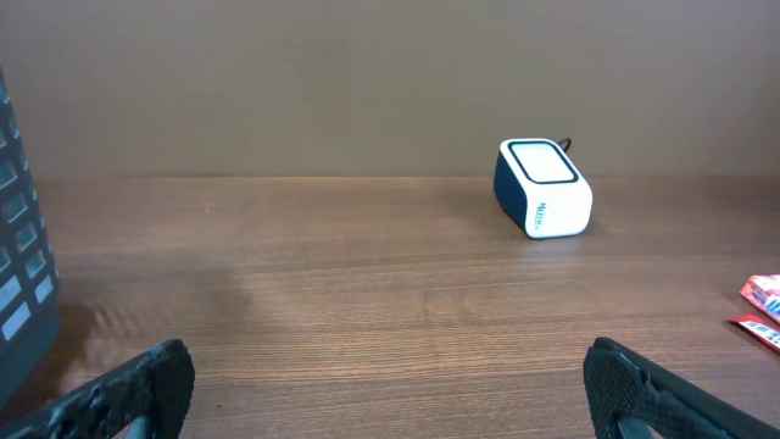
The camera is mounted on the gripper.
Question: whats the distance to the small red plastic packet located at x=748, y=322 from the gripper fingers
No need to be exact.
Answer: 17 inches from the fingertips.

